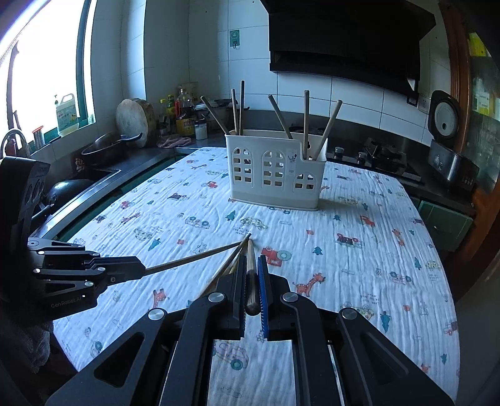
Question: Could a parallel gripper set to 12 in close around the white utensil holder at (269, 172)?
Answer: yes

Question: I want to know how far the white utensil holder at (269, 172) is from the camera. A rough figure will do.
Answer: 14 in

